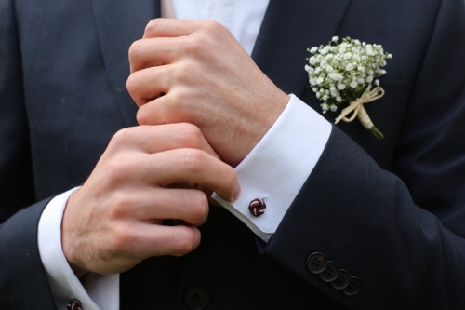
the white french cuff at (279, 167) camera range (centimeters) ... 55.4
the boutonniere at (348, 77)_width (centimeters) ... 6.8
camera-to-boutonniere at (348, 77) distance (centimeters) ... 60.8
